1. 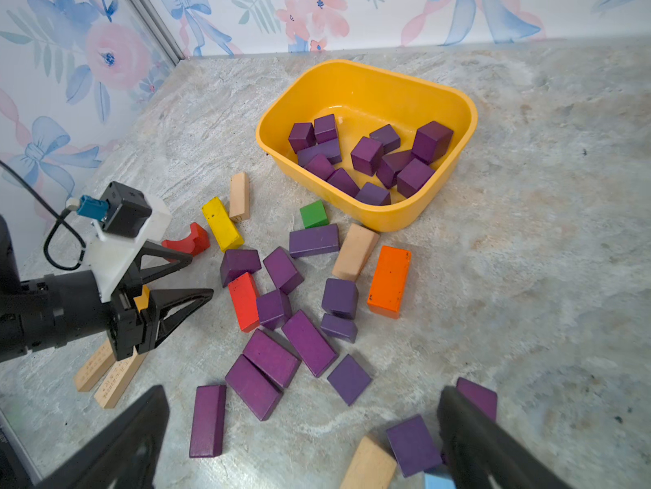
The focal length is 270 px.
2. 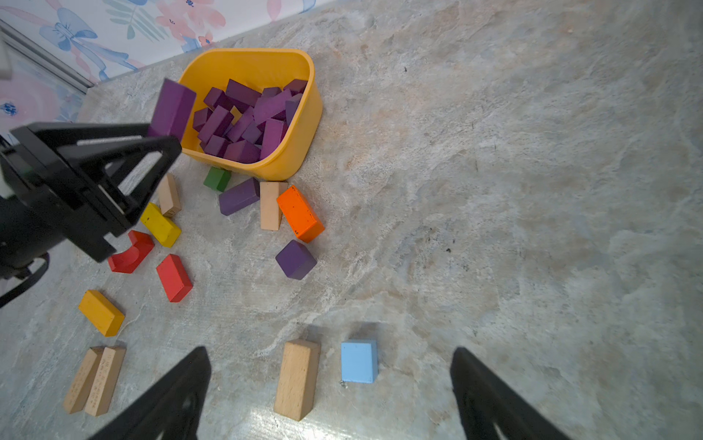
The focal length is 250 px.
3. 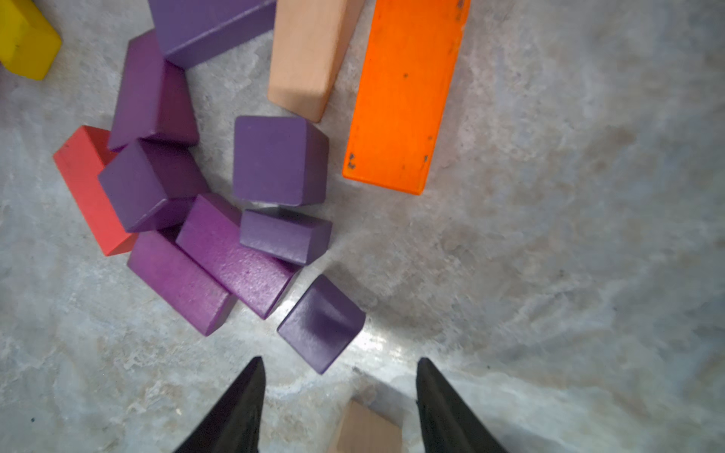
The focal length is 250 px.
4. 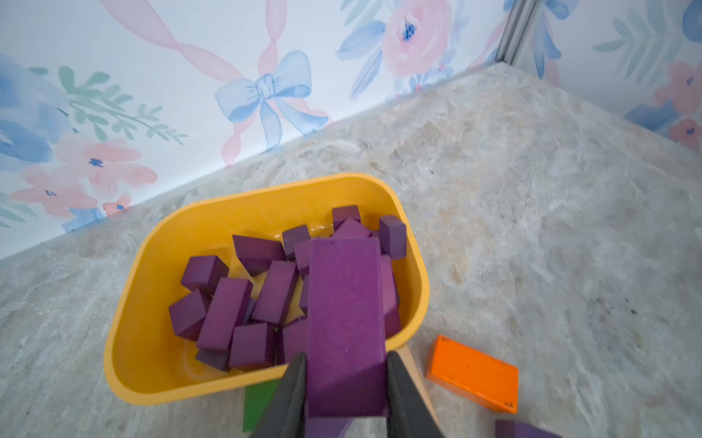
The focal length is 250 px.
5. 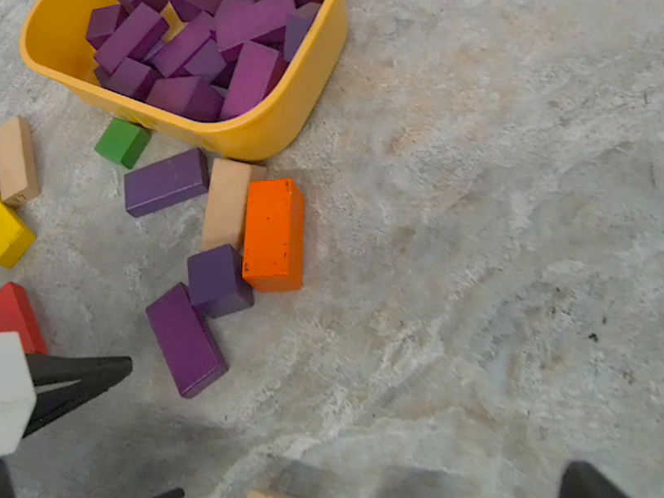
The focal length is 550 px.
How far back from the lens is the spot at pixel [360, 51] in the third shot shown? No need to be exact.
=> 107 mm
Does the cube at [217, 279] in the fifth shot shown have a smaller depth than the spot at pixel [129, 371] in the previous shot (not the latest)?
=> no
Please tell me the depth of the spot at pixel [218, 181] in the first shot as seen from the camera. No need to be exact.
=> 465 mm
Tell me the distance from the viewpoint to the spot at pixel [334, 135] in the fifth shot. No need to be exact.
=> 401 mm
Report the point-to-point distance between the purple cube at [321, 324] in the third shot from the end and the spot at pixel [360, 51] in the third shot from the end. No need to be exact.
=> 109 mm
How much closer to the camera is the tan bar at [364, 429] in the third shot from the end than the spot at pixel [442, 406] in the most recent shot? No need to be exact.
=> 209 mm
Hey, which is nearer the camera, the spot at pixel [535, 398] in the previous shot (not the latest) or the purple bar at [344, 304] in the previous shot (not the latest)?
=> the purple bar at [344, 304] in the previous shot (not the latest)
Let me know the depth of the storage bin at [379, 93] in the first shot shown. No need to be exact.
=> 386 mm
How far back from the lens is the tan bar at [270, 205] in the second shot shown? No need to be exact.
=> 347 mm
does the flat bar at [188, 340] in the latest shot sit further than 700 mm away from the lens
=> no
